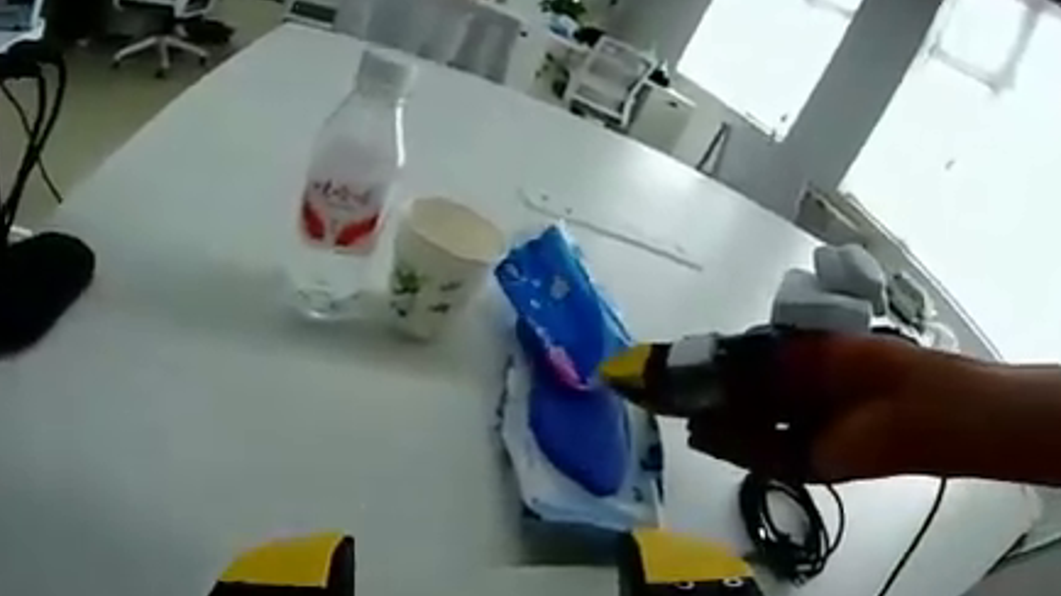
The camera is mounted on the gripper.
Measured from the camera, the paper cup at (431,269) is 31.5 cm away.
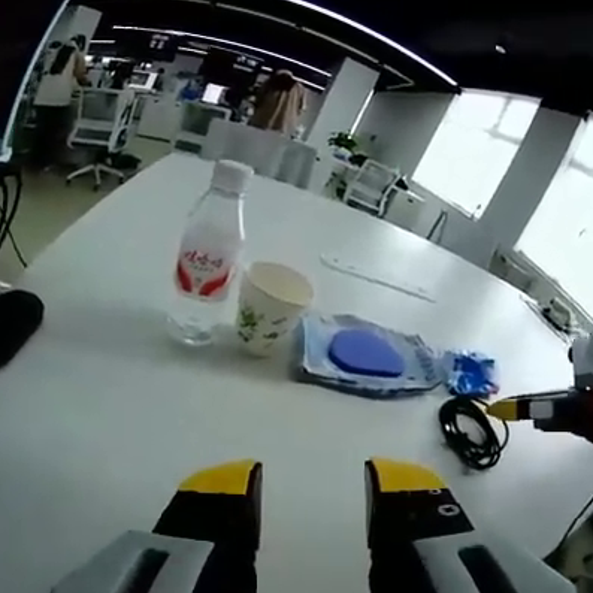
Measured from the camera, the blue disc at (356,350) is 38.0 cm away.
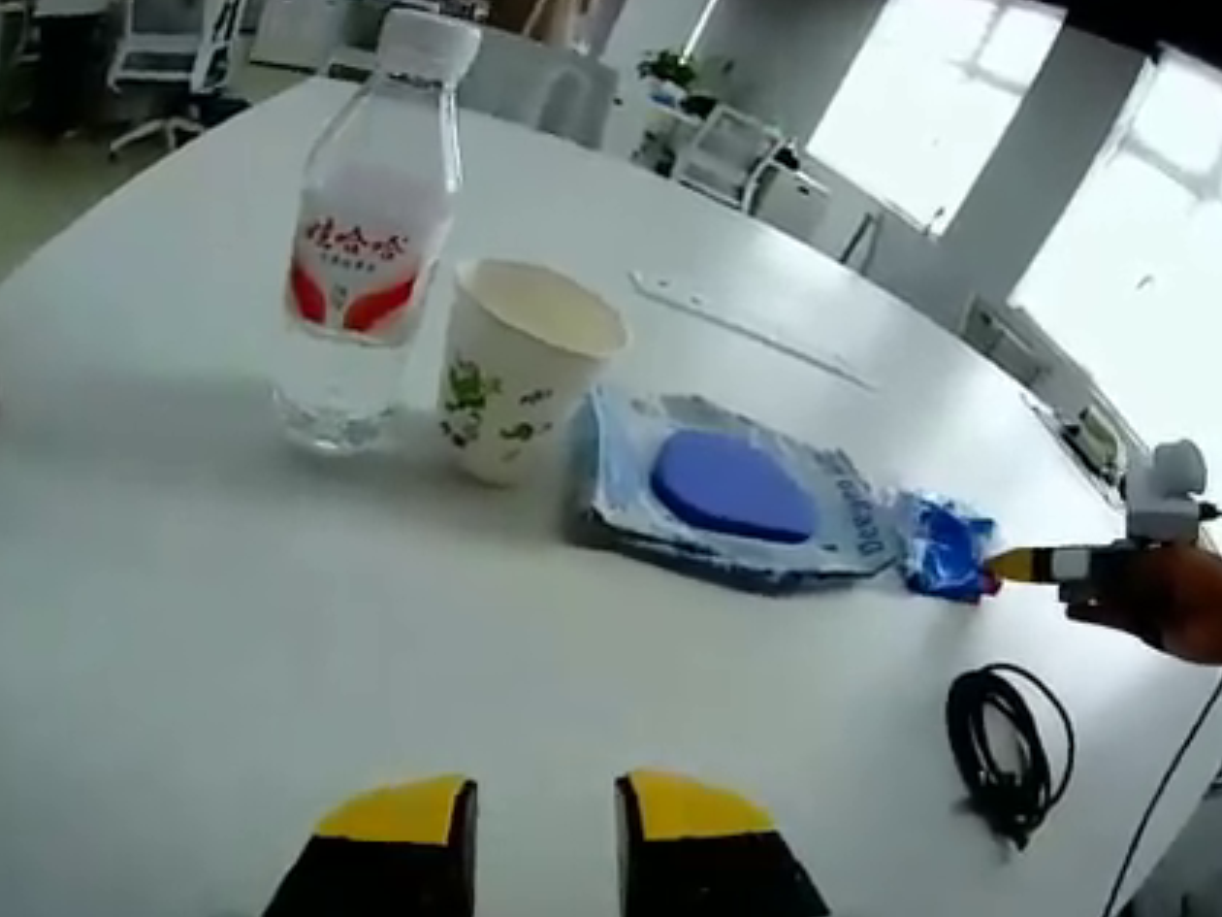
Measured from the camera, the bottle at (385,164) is 16.5 cm away.
